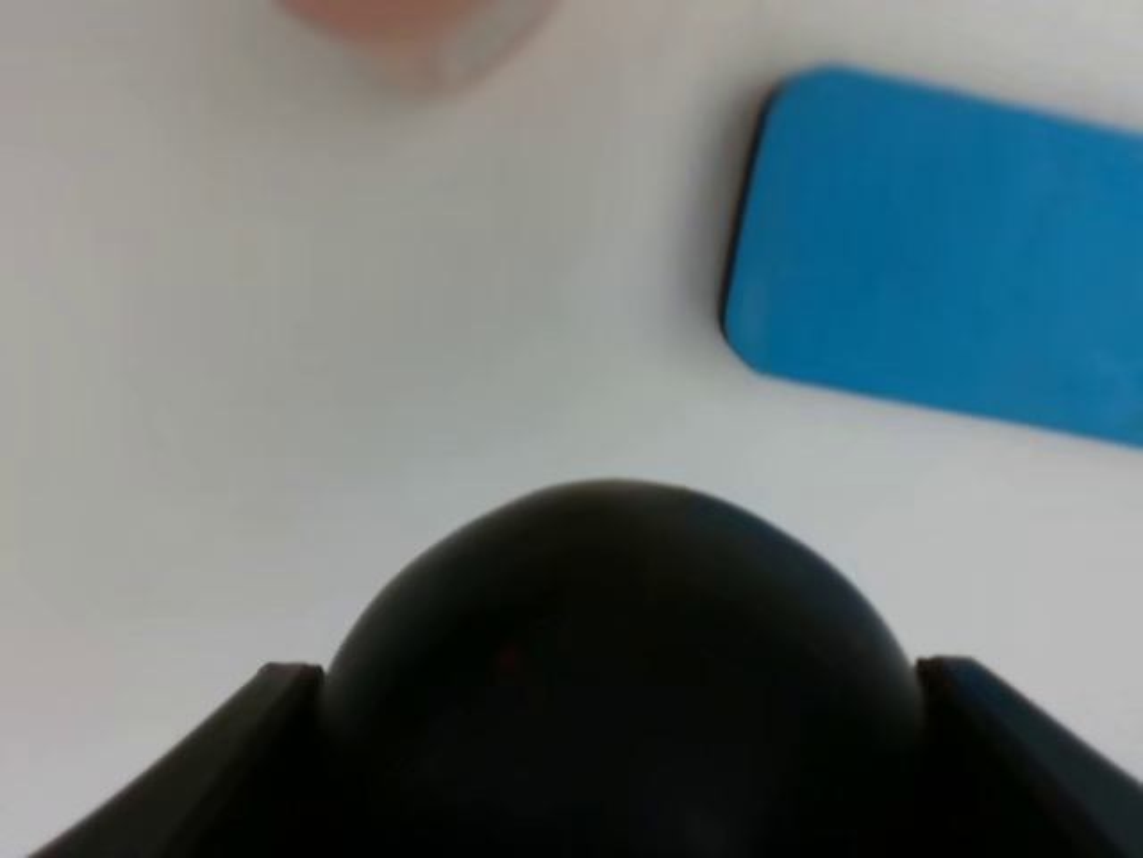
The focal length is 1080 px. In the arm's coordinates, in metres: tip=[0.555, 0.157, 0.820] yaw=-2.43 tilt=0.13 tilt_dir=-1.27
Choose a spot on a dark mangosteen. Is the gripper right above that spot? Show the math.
Dark mangosteen: at (617, 644)
Going straight down, the gripper lands at: (573, 464)
Offset right in the image ≈ -0.002 m
Offset up in the image ≈ 0.025 m, ignoring height (the point only appears below the landing spot because of the viewpoint)
Image right, in the arm's axes = (cos(yaw), sin(yaw)) = (cos(-2.43), sin(-2.43)) = (-0.757, -0.653)
Image up, in the arm's axes = (-sin(yaw), cos(yaw)) = (0.653, -0.757)
Move = offset right · image right + offset up · image up = -0.002 · (-0.757, -0.653) + 0.025 · (0.653, -0.757) = (0.018, -0.018) m
Target = tip + move = (0.555, 0.157) + (0.018, -0.018) = (0.573, 0.139) m
Distance to move = √(0.018² + (-0.018)²) = 0.025 m
Lined up (within 0.02 m)? 0.025 ≥ 0.02, so no
